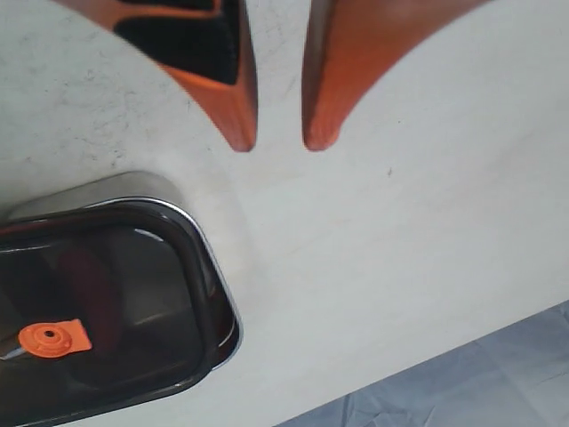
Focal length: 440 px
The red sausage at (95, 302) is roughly 2.3 centimeters across.
